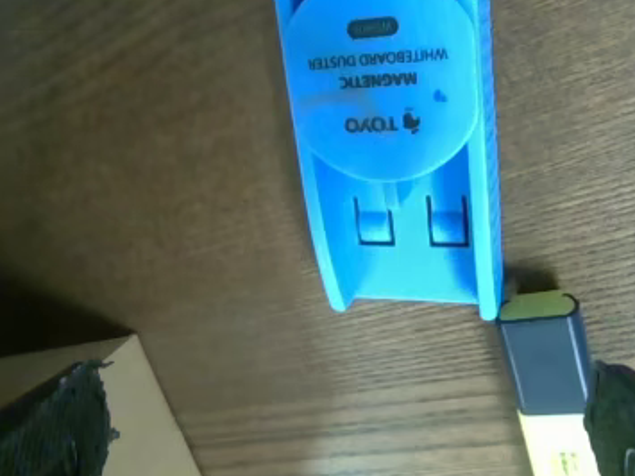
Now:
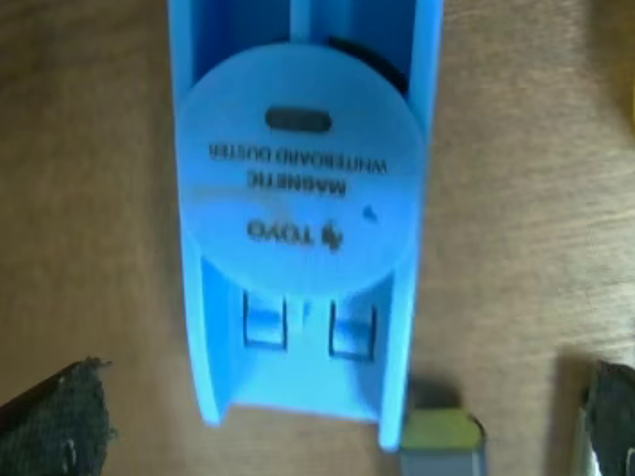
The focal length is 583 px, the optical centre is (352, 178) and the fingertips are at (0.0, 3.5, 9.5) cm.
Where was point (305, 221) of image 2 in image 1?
[389, 111]
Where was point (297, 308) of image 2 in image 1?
[395, 200]
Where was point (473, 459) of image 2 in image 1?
[567, 322]
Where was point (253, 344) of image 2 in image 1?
[366, 243]
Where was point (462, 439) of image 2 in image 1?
[557, 310]
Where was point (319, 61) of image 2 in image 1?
out of view
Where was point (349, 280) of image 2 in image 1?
[430, 158]
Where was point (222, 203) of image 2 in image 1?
[323, 107]
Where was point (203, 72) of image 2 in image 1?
[298, 3]
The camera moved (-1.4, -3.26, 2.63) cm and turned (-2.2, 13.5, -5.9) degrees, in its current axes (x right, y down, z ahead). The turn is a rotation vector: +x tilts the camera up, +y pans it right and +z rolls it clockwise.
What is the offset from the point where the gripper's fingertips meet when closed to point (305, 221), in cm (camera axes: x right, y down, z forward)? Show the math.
In image 1: (389, 111)
Lens distortion: small
With the camera's turn undone = (389, 111) rotated by (2.2, -13.5, 5.9) degrees = (259, 84)
Disparity in y = 84 − 221 = -137 px
Pixels from centre = 84 − 178 = -94 px
Depth = (focal length × move down − pixels from centre × move ahead) ÷ disparity = (583 × (-3.26) − (-94) × 2.63) ÷ (-137) = (-1900.58 − (-247.22)) ÷ (-137) = -1653.36 ÷ (-137) = 12.1 cm
Right of the camera = (x − centre x) × depth ÷ focal length = (305 − 352) × 12.1 ÷ 583 = -1.0 cm
Down from the camera = (y − centre y) × depth ÷ focal length = (221 − 178) × 12.1 ÷ 583 = 0.9 cm
Offset = (right, down, depth) − fingertips = (-1.0, 0.9, 12.1) − (0.0, 3.5, 9.5) = (-1.0, -2.6, 2.6) cm
Between the fingers? no
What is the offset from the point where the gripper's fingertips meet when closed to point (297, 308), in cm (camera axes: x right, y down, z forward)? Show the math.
In image 1: (395, 200)
Lens distortion: small
With the camera's turn undone = (395, 200) rotated by (2.2, -13.5, 5.9) degrees = (256, 175)
Disparity in y = 175 − 308 = -133 px
Pixels from centre = 175 − 178 = -3 px
Depth = (focal length × move down − pixels from centre × move ahead) ÷ disparity = (583 × (-3.26) − (-3) × 2.63) ÷ (-133) = (-1900.58 − (-7.89)) ÷ (-133) = -1892.69 ÷ (-133) = 14.2 cm
Right of the camera = (x − centre x) × depth ÷ focal length = (297 − 352) × 14.2 ÷ 583 = -1.3 cm
Down from the camera = (y − centre y) × depth ÷ focal length = (308 − 178) × 14.2 ÷ 583 = 3.2 cm
Offset = (right, down, depth) − fingertips = (-1.3, 3.2, 14.2) − (0.0, 3.5, 9.5) = (-1.3, -0.3, 4.7) cm
Between the fingers? no
